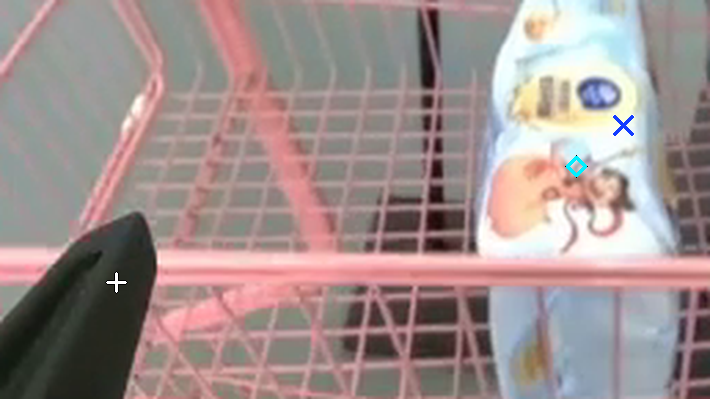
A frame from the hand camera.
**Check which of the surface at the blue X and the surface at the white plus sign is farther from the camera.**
surface at the blue X

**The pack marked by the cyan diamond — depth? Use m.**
0.354

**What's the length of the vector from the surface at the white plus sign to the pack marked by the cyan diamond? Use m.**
0.257

